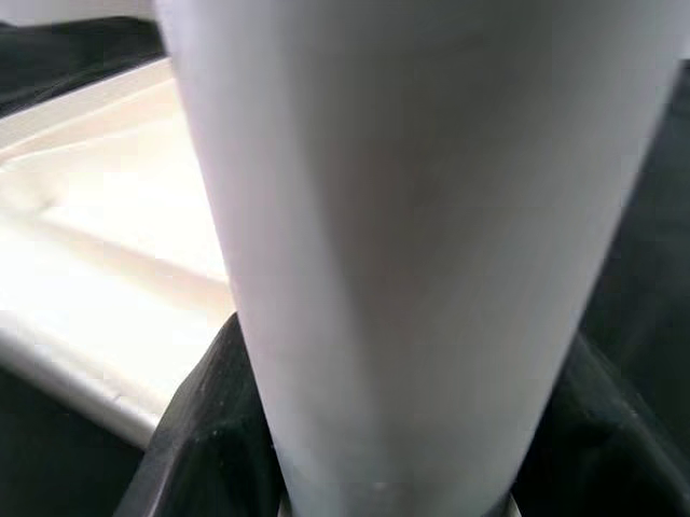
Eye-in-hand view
How far off is the spot at pixel 298,491 from whoever took this picture?
(1) 0.120 metres (2) 0.033 metres (3) 0.063 metres
(3) 0.063 metres

Depth to the spot at pixel 412,158, please.
(1) 0.021 metres (2) 0.045 metres
(2) 0.045 metres

How much distance separates the camera from the spot at pixel 514,487?
(1) 0.063 metres (2) 0.040 metres
(1) 0.063 metres

How far is it from the spot at pixel 298,491 over to the spot at pixel 412,158?
(1) 0.074 metres (2) 0.050 metres
(2) 0.050 metres

